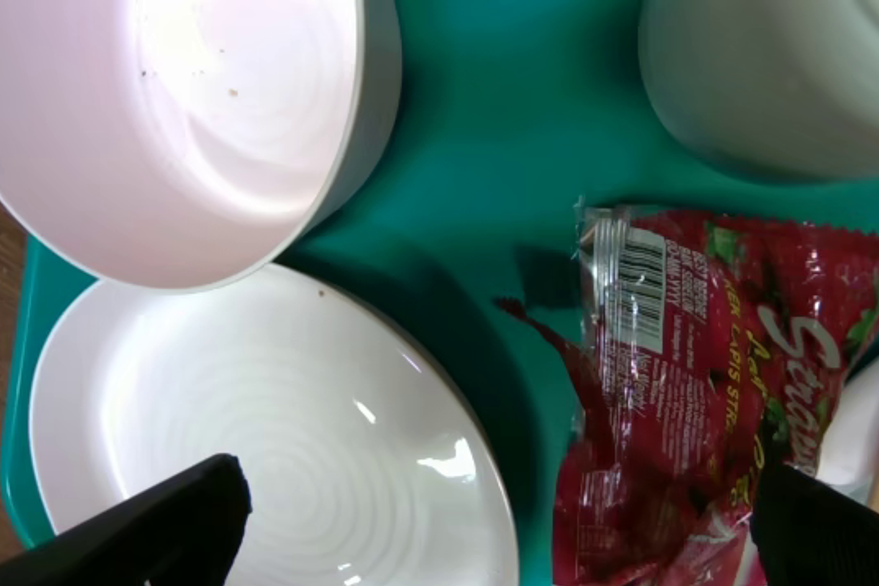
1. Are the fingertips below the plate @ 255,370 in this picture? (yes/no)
Yes.
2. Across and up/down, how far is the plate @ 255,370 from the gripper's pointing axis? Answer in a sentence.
Move the gripper 8.6cm to the left and 3.3cm down.
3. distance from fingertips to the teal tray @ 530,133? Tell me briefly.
Close to 9.5cm.
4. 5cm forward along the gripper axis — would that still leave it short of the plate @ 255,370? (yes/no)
Yes
